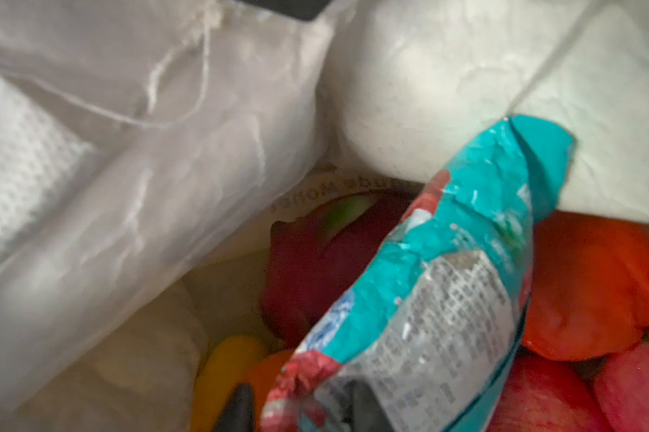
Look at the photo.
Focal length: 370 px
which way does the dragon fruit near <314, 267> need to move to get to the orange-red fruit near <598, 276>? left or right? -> Right.
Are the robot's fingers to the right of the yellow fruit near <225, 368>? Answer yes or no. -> Yes.
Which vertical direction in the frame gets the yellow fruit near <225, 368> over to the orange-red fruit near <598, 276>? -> Up.
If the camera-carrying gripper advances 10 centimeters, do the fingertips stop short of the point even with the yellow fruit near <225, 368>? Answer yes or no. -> No.
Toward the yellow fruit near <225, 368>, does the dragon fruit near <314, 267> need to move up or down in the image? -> Down.
